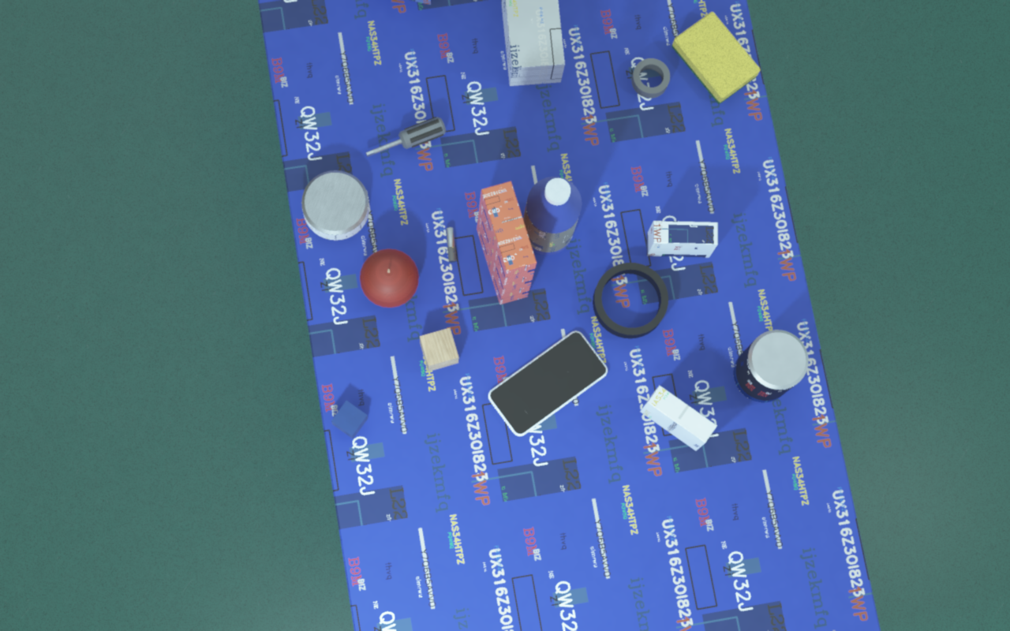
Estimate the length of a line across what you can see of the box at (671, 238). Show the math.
True size ≈ 8.8 cm
Endpoints: (647, 238), (717, 240)
Size in the image = √((717 - 647)² + (240 - 238)²) = 70 px
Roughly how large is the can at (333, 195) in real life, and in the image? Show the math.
True size ≈ 8.9 cm
Endpoints: (330, 171), (341, 239)
Size in the image = √((341 - 330)² + (239 - 171)²) = 69 px
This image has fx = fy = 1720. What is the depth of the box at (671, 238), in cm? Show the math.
Depth = focal length · true size / size in the image = 1720 · 8.8 / 70 = 216.2 cm
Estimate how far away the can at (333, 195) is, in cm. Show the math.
Depth = focal length · true size / size in the image = 1720 · 8.9 / 69 = 221.9 cm
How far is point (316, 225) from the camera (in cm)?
217.9
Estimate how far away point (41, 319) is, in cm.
308.1
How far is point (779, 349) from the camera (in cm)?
209.6
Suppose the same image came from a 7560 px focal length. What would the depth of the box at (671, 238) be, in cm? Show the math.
Depth = focal length · true size / size in the image = 7560 · 8.8 / 70 = 950.4 cm
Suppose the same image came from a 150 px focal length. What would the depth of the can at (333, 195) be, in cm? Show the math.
Depth = focal length · true size / size in the image = 150 · 8.9 / 69 = 19.3 cm
